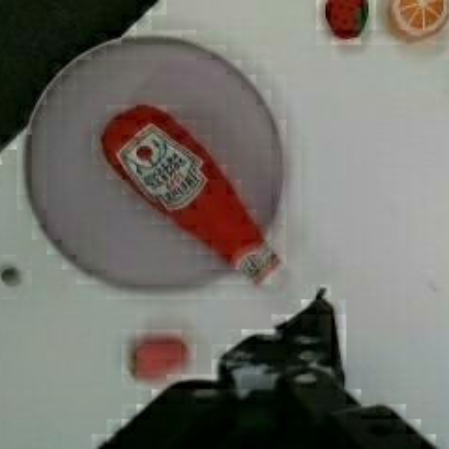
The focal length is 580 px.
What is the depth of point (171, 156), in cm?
52.0
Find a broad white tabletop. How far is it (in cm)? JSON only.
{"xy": [421, 178], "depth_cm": 58.2}
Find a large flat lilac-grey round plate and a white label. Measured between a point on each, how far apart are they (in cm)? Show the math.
Large flat lilac-grey round plate: pixel (70, 216), depth ≈ 55.1 cm
White label: pixel (182, 191), depth ≈ 52.0 cm
Gap in the image plane ≈ 11.5 cm
Depth gap = 55.1 − 52.0 = 3.1 cm
Total distance = √(gap in the image plane² + depth gap²) = √(11.5² + 3.1²) = 11.9 cm
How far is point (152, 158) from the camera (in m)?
0.518
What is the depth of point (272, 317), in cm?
57.3
